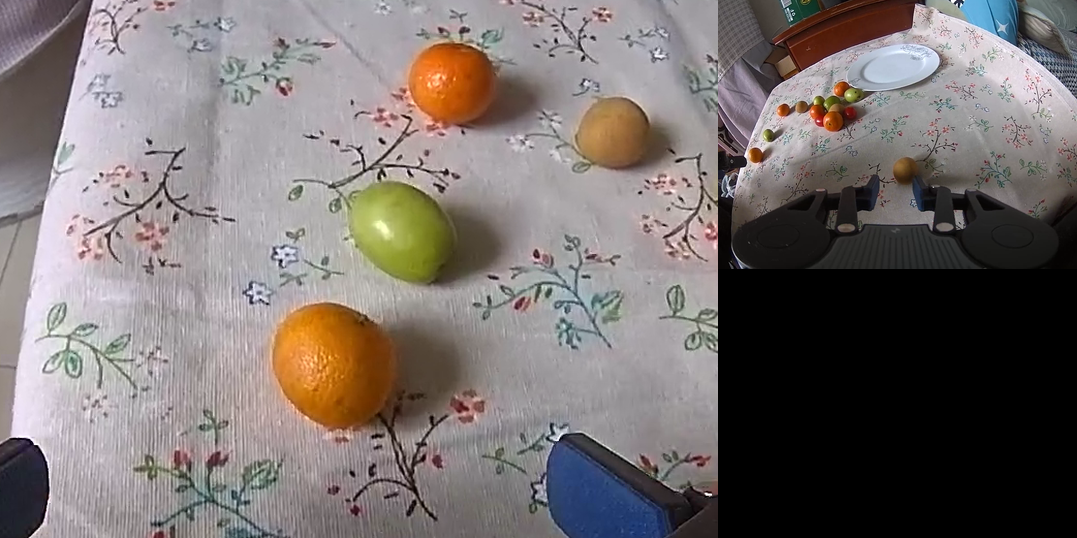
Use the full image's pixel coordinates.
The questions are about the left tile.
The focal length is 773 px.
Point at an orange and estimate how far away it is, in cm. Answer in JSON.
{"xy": [333, 363], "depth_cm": 19.4}
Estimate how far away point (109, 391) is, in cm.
21.4
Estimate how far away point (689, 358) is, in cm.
22.9
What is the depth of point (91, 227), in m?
0.25
